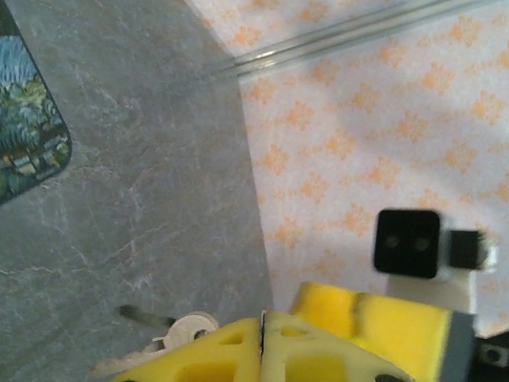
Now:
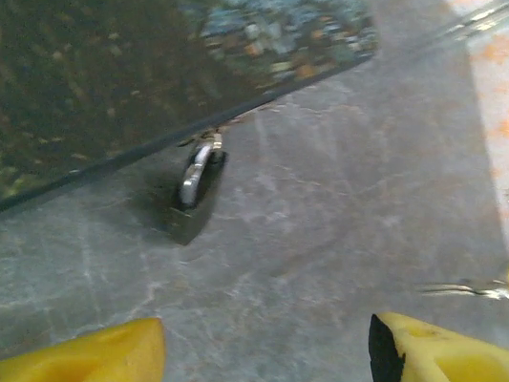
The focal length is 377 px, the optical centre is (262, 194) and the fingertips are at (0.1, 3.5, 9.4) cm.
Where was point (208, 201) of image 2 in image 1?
out of view
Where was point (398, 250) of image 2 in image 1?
[149, 310]
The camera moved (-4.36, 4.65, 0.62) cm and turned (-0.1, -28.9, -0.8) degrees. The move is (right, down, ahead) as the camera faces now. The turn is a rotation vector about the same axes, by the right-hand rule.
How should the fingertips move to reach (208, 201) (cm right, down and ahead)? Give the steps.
In image 1: out of view, so can't triangulate
Depth by eye ≈ 14.6 cm
Right of the camera = (x − centre x) × depth / focal length = (208 − 262) × 14.6 / 377 = -2.1 cm
Down from the camera = (y − centre y) × depth / focal length = (201 − 194) × 14.6 / 377 = 0.3 cm
From the fingertips = (right, down, depth) − fingertips = (-2.1, 0.3, 14.6) − (0.1, 3.5, 9.4) = (-2.2, -3.2, 5.2) cm
Between the fingers? no
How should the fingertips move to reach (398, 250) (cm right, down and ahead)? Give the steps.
In image 1: (149, 310)
Lens distortion: small
Corrected for the turn = (149, 310) rotated by (0.1, 28.9, 0.8) degrees = (342, 307)
Parallax in y = 307 − 250 = 57 px
Pixels from centre = 307 − 194 = 113 px
Depth = (focal length × move down − pixels from centre × move ahead) / parallax = (377 × 4.65 − 113 × 0.62) / 57 = (1753.05 − 70.06) / 57 = 1682.99 / 57 = 29.5 cm
Right of the camera = (x − centre x) × depth / focal length = (398 − 262) × 29.5 / 377 = 10.6 cm
Down from the camera = (y − centre y) × depth / focal length = (250 − 194) × 29.5 / 377 = 4.4 cm
From the fingertips = (right, down, depth) − fingertips = (10.6, 4.4, 29.5) − (0.1, 3.5, 9.4) = (10.5, 0.9, 20.1) cm
Between the fingers? no
